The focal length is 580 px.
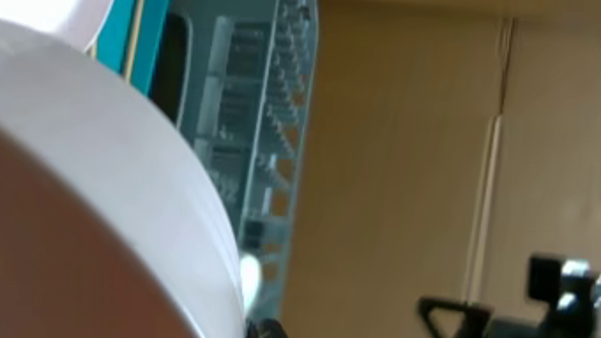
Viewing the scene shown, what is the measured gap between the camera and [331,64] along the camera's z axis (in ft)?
3.80

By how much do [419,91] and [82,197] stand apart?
1.12 metres

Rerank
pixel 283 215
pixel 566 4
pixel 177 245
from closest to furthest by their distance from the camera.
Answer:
pixel 177 245 < pixel 283 215 < pixel 566 4

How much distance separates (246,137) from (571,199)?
2.747ft

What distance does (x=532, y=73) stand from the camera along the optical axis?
3.708 feet

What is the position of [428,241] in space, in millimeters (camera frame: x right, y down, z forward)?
(236, 134, 1111)

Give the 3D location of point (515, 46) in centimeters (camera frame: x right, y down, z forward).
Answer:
(41.0, -23.6, 113.8)

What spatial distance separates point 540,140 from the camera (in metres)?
1.12

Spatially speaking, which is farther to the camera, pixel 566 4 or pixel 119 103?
pixel 566 4

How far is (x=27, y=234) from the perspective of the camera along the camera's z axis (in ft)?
0.38

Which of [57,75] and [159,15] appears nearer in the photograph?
[57,75]

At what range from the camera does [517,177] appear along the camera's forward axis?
1112 millimetres

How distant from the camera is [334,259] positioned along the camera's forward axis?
1118mm

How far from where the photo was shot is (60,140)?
0.07m

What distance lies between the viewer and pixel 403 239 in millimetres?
1114

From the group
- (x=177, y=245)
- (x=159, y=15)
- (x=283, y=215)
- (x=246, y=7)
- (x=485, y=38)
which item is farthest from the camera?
(x=485, y=38)

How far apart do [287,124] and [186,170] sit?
81.9 cm

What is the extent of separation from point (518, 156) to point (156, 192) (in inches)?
44.10

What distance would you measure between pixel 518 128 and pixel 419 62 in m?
0.22

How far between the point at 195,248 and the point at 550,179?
112.9 cm

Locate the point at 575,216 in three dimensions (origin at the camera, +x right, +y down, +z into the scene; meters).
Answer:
(0.494, 0.085, 1.097)

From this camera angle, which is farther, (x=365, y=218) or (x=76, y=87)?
(x=365, y=218)

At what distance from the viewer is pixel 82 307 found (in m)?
0.12
